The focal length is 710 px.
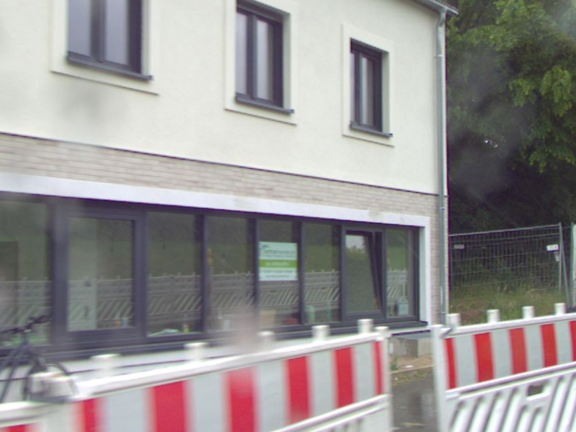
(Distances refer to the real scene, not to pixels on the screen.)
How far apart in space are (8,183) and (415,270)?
789 cm

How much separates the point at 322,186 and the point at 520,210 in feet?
43.1

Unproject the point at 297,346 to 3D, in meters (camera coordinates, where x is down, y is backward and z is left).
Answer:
(1.69, -9.65, -0.11)

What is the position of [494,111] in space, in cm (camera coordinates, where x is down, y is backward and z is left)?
(-257, -1959, -519)

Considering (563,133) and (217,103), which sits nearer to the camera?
(217,103)

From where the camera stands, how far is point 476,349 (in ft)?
40.4

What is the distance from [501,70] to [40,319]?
16.0 metres

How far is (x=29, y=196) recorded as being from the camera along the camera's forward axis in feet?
21.9

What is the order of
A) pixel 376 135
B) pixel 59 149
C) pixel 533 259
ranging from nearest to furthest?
pixel 59 149 → pixel 376 135 → pixel 533 259

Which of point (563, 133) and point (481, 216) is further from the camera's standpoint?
point (563, 133)

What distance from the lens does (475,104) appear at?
22.2 meters

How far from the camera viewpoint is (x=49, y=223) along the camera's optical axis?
708 centimetres

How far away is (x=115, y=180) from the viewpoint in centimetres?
738

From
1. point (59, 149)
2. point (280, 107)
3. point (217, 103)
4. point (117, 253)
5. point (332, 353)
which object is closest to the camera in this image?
point (59, 149)

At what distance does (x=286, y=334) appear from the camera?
942cm

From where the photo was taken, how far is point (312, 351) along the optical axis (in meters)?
9.91

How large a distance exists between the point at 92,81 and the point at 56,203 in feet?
4.30

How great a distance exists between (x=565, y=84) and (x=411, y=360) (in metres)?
9.31

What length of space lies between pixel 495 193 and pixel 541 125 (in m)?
3.47

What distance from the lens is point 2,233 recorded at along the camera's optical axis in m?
8.74

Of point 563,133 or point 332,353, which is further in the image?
point 563,133

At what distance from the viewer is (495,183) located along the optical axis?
2278cm

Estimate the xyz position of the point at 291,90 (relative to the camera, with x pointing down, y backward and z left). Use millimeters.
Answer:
(-1643, -9837, -21)
